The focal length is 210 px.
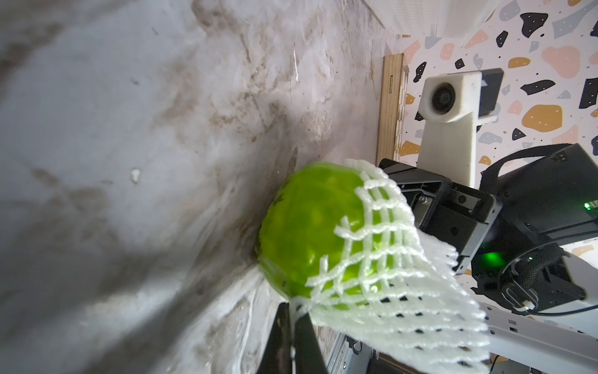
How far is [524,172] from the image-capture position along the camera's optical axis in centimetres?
18.5

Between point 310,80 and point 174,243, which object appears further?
point 310,80

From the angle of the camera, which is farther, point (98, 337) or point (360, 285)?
point (360, 285)

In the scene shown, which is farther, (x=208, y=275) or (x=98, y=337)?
(x=208, y=275)

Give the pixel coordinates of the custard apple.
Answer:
(307, 226)

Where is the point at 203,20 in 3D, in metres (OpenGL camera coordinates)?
(-0.034, 0.059, -0.076)

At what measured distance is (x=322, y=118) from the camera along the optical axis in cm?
17.4

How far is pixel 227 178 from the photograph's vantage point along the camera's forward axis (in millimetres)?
94

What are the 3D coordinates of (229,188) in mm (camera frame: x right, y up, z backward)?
(-30, 2, -96)

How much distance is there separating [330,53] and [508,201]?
0.196m

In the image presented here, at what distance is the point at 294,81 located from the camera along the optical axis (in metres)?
0.131

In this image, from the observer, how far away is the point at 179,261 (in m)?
0.079

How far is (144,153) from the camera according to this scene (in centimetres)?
6.5

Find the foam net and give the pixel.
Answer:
(389, 275)

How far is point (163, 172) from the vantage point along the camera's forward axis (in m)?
0.070

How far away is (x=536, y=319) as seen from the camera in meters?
0.351

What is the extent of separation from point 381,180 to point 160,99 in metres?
0.093

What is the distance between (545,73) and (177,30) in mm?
685

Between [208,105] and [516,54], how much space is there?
66.1cm
